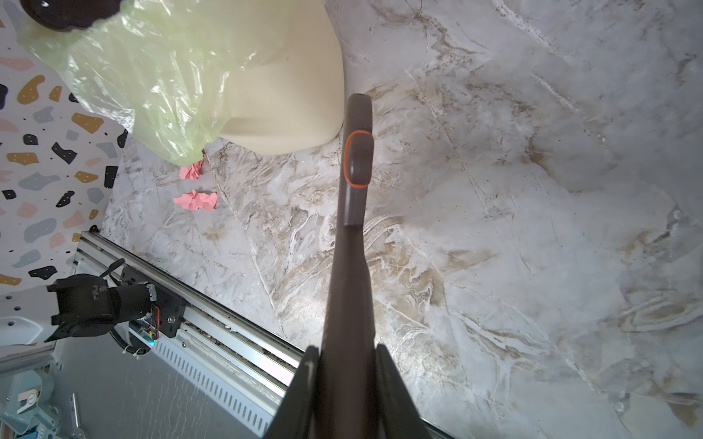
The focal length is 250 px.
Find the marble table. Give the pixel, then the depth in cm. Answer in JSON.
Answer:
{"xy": [532, 228], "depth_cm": 28.8}

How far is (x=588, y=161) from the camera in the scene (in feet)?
0.91

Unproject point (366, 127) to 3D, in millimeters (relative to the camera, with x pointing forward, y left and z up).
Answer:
(149, -12, 51)

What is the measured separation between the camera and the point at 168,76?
0.18 meters

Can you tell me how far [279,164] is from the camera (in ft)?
1.41

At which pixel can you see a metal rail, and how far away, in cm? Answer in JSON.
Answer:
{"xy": [212, 304], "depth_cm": 45.3}

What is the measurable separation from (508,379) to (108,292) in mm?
613

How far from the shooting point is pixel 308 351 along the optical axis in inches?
3.36

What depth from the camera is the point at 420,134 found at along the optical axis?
1.140 ft

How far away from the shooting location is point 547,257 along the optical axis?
280 millimetres

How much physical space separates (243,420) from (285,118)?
43.8 cm

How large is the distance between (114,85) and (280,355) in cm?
36.6

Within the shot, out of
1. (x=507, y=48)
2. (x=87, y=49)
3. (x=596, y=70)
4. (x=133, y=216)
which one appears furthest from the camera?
(x=133, y=216)

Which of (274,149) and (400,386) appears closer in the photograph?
(400,386)

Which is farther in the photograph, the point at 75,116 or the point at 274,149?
the point at 75,116

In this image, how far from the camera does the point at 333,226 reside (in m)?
0.38

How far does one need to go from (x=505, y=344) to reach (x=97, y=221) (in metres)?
0.93

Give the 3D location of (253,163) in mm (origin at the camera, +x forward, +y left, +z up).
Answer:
(451, 170, 93)

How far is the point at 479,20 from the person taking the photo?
1.103 feet
